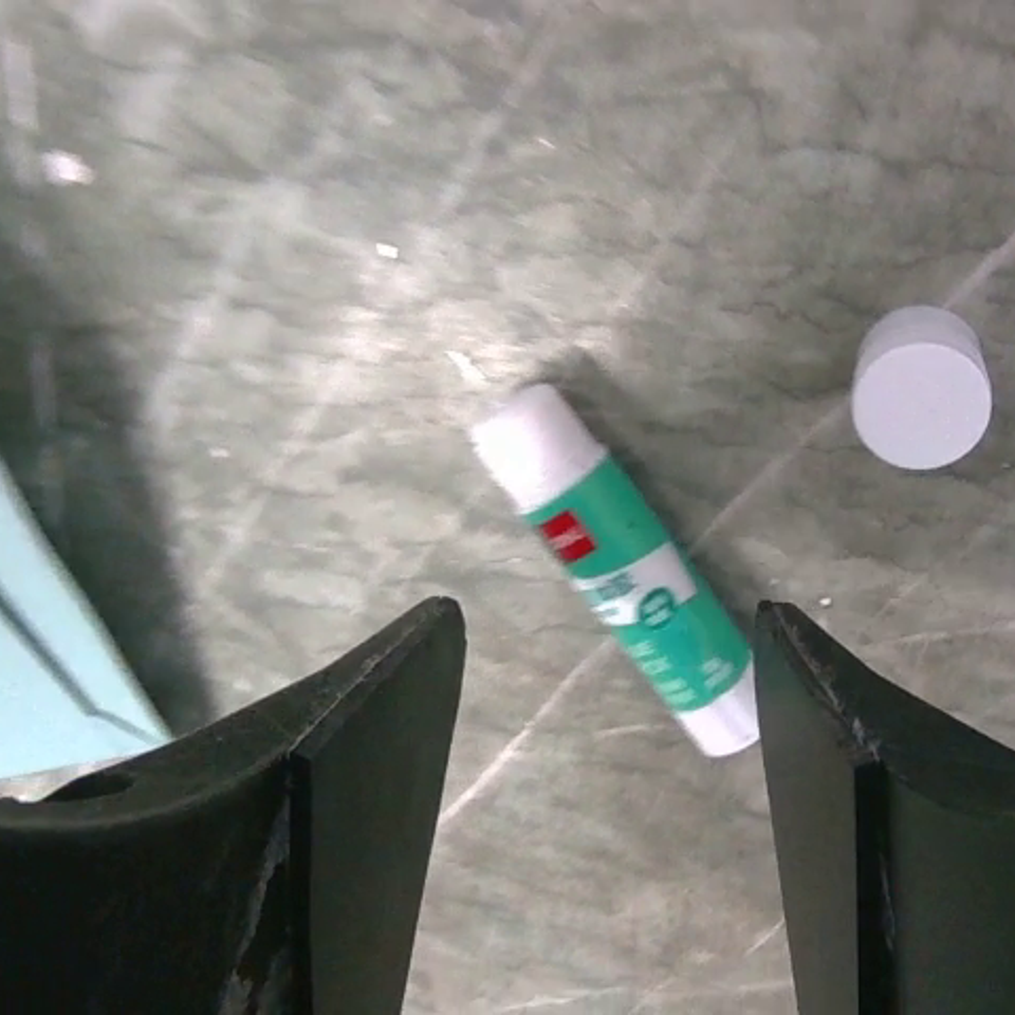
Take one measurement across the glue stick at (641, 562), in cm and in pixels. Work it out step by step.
Real size ≈ 1.9 cm
Endpoints: (586, 604), (673, 539)
Size in the image = √((673 - 586)² + (604 - 539)²) = 109 px
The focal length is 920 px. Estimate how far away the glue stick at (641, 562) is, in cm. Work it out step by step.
Distance = focal length × real size / size in the image = 920 × 1.9 / 109 = 16.0 cm
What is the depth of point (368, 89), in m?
0.153
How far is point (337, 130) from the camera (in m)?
0.158
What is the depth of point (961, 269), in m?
0.143
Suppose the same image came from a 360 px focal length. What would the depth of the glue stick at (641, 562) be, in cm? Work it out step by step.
Distance = focal length × real size / size in the image = 360 × 1.9 / 109 = 6.3 cm
